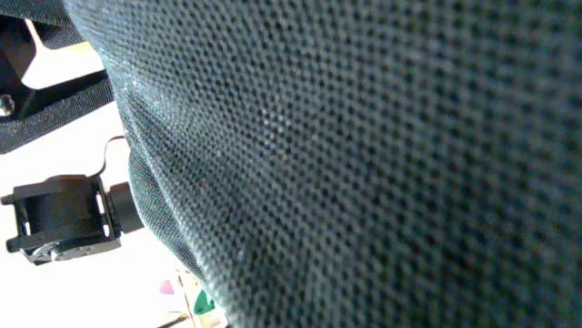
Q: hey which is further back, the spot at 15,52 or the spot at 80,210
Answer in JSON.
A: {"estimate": "spot at 80,210"}
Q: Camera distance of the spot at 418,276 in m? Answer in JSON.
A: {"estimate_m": 0.050}
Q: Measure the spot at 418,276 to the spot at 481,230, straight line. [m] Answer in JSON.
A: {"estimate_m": 0.013}
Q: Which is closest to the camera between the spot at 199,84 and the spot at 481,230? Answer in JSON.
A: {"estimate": "spot at 481,230"}
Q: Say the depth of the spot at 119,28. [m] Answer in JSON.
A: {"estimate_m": 0.074}
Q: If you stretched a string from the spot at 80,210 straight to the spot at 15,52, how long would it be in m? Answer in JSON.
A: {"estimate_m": 0.271}
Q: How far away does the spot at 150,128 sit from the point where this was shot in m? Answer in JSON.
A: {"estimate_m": 0.081}
